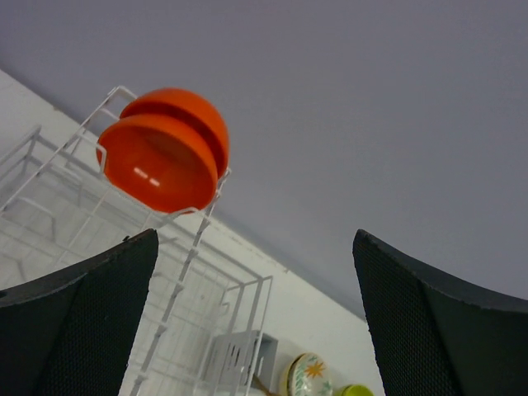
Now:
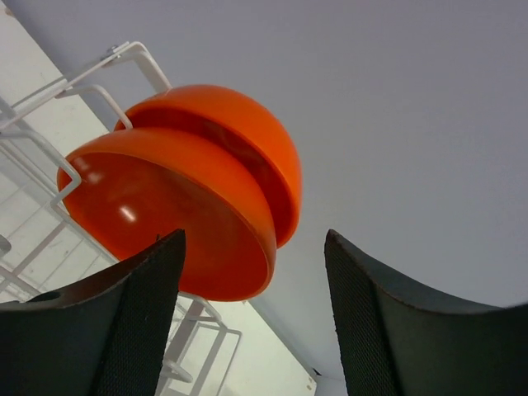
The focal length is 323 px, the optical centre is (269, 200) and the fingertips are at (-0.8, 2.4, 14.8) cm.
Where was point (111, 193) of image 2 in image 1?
[126, 161]
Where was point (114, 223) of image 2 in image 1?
[134, 180]
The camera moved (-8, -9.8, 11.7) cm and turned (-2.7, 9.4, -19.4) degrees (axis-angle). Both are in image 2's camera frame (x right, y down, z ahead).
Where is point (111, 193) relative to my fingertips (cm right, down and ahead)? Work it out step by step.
In image 1: (126, 161)
Lens distortion: small
With the camera's turn undone = (126, 161) rotated by (2.7, -9.4, 19.4) degrees = (83, 82)
Disparity in y = 82 - 193 = -111 px
Pixels from centre = 82 - 200 = -118 px
Depth = (focal length * move down - pixels from centre * move ahead) / disparity = (323 * (-9.8) - (-118) * 11.7) / (-111) = (-3165.4 - (-1380.6)) / (-111) = -1784.8 / (-111) = 16.1 cm
Right of the camera = (x - centre x) * depth / focal length = (111 - 269) * 16.1 / 323 = -7.9 cm
Down from the camera = (y - centre y) * depth / focal length = (193 - 200) * 16.1 / 323 = -0.3 cm
Offset = (right, down, depth) - fingertips = (-7.9, -0.3, 16.1) - (-0.8, 2.4, 14.8) = (-7.1, -2.7, 1.3) cm
Would the fingertips close on that exact spot? no
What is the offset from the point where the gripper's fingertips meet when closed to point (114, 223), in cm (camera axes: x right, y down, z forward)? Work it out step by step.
In image 1: (134, 180)
Lens distortion: small
With the camera's turn undone = (134, 180) rotated by (2.7, -9.4, 19.4) degrees = (85, 105)
Disparity in y = 105 - 223 = -118 px
Pixels from centre = 105 - 200 = -95 px
Depth = (focal length * move down - pixels from centre * move ahead) / disparity = (323 * (-9.8) - (-95) * 11.7) / (-118) = (-3165.4 - (-1111.5)) / (-118) = -2053.9 / (-118) = 17.4 cm
Right of the camera = (x - centre x) * depth / focal length = (114 - 269) * 17.4 / 323 = -8.3 cm
Down from the camera = (y - centre y) * depth / focal length = (223 - 200) * 17.4 / 323 = 1.2 cm
Offset = (right, down, depth) - fingertips = (-8.3, 1.2, 17.4) - (-0.8, 2.4, 14.8) = (-7.5, -1.2, 2.6) cm
Would the fingertips close on that exact spot? no
